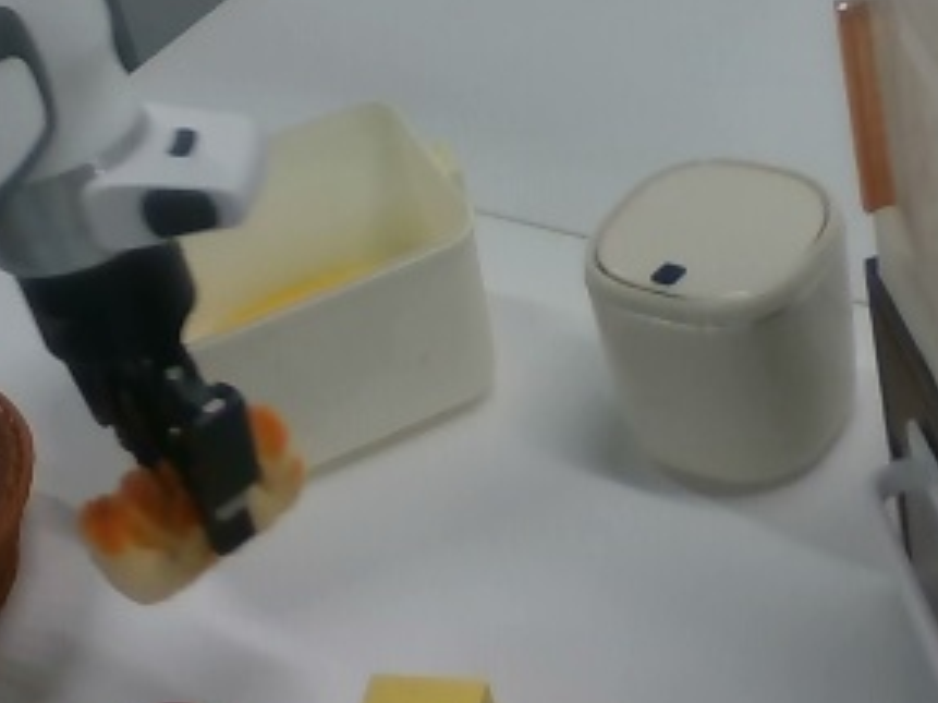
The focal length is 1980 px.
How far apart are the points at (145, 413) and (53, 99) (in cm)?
17.3
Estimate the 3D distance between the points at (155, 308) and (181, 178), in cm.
7.5
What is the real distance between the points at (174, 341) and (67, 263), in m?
0.07
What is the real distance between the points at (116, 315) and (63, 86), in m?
0.11
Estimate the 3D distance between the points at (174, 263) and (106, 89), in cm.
9.4
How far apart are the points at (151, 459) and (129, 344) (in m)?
0.12
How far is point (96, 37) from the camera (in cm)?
82.0
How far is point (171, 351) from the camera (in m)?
0.89
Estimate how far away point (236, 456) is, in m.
0.90
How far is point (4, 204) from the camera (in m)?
0.83
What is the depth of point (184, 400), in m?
0.89
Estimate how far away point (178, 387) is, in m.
0.89
